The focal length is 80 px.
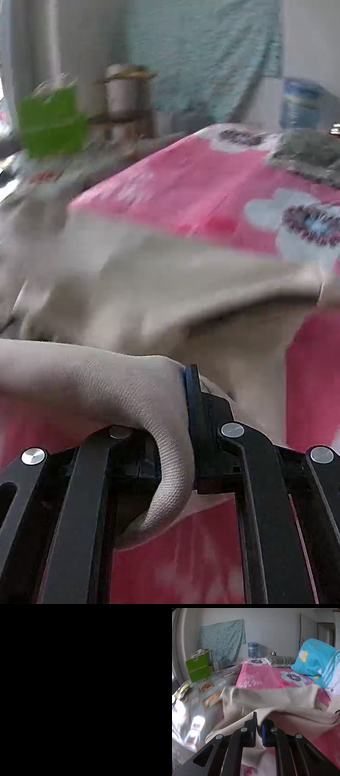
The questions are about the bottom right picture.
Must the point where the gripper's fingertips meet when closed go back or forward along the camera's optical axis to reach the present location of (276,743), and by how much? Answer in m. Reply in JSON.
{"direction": "back", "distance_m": 0.067}

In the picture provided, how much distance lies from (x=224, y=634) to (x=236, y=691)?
1.90 m

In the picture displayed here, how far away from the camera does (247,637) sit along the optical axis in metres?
1.54

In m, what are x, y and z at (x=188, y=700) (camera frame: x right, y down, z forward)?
(-0.372, 0.043, 0.329)

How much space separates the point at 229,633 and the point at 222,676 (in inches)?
61.68

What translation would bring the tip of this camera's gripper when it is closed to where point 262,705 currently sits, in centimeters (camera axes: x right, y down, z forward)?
(1.6, -0.3, 10.0)

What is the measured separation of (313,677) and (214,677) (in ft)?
2.43

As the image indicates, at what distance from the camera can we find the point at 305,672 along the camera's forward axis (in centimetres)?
49.8

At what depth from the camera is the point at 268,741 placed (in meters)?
0.06

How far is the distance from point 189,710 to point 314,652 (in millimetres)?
768

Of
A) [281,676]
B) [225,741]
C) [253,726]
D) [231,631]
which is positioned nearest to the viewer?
[225,741]

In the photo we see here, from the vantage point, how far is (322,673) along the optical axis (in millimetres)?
344

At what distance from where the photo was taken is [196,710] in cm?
27.2

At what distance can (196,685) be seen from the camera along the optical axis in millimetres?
468

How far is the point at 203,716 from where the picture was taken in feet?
0.79

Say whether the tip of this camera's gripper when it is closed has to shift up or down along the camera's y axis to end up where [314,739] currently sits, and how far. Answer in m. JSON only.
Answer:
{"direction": "down", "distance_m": 0.075}

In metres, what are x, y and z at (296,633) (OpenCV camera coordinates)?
(1.047, -1.568, 1.502)

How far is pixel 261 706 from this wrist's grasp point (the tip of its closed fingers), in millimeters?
95

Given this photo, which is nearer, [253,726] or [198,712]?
[253,726]

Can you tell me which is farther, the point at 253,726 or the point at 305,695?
the point at 305,695

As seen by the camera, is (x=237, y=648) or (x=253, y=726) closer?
(x=253, y=726)

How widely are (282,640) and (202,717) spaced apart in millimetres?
2141

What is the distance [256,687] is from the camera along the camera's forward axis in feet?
1.18

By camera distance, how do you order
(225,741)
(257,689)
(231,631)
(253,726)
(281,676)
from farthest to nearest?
(231,631) → (281,676) → (257,689) → (253,726) → (225,741)

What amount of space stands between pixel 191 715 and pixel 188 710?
0.05m

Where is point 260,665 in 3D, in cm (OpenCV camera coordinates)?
(3.2, -21.0, 62.3)

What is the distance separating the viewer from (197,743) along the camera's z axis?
15.2 centimetres
